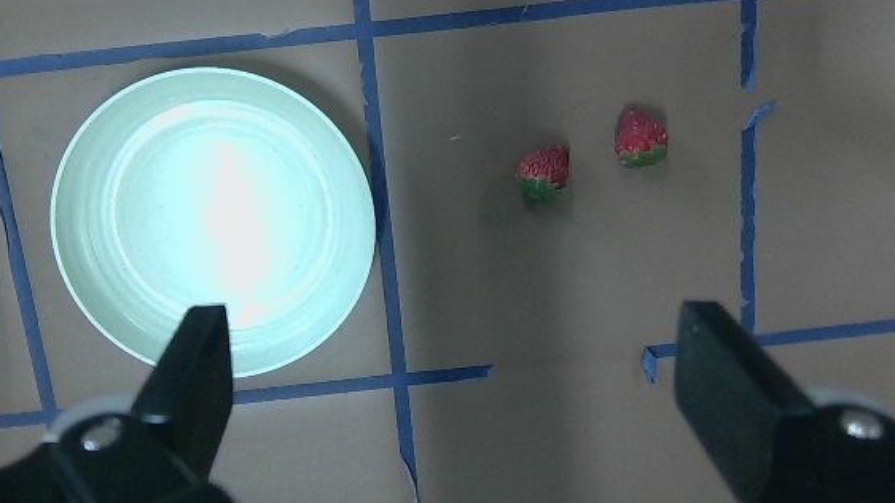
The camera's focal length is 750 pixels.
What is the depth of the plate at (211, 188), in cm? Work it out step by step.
True size ~ 19.6 cm
Opposite edges: (53, 196), (373, 243)
Apparent size = sqrt((373 - 53)**2 + (243 - 196)**2) = 323 px
Distance = focal length * true size / apparent size = 750 * 19.6 / 323 = 45.5 cm
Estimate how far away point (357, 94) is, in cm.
46.3
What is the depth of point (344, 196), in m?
0.461
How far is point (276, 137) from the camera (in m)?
0.458
